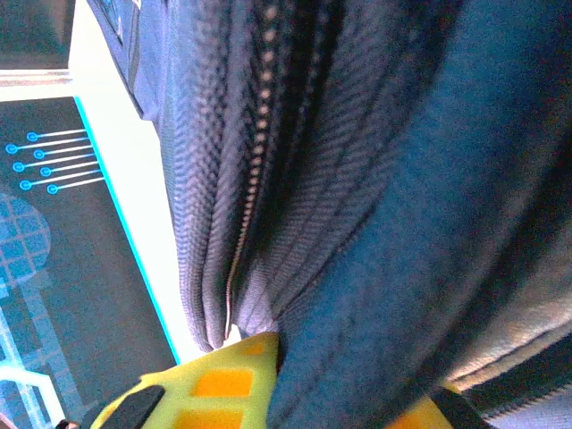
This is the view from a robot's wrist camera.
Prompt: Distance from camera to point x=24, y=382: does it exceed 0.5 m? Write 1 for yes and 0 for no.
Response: 1

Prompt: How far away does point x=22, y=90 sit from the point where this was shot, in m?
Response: About 0.663 m.

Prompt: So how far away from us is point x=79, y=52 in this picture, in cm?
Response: About 58.9 cm.

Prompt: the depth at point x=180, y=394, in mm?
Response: About 61 mm.

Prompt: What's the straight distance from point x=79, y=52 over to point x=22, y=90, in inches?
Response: About 6.9 in.

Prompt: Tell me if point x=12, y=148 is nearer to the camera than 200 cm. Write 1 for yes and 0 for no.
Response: 1

